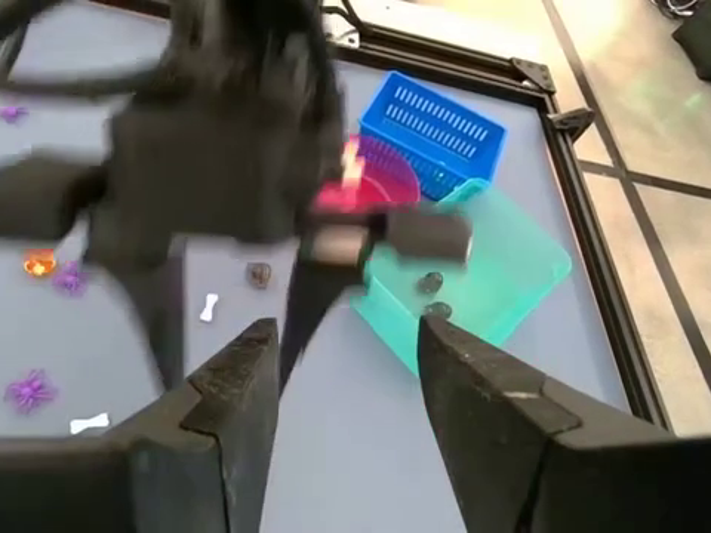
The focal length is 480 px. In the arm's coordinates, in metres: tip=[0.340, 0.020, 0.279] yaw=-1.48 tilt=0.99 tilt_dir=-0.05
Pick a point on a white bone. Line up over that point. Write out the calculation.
White bone: at (211, 310)
Going straight down, the gripper lands at: (232, 518)
Error right in the image ~ -0.033 m
Error up in the image ~ 0.157 m
Image right, in the arm's axes = (cos(yaw), sin(yaw)) = (cos(-1.48), sin(-1.48)) = (0.091, -0.996)
Image up, in the arm's axes = (-sin(yaw), cos(yaw)) = (0.996, 0.091)
Move = error right * image right + error up * image up = -0.033 * (0.091, -0.996) + 0.157 * (0.996, 0.091) = (0.153, 0.047) m
New position = tip + move = (0.340, 0.020) + (0.153, 0.047) = (0.493, 0.067) m
Length of the move = sqrt(0.153**2 + 0.047**2) = 0.160 m
Already lined up (within 0.02 m)? 0.160 >= 0.02, so no
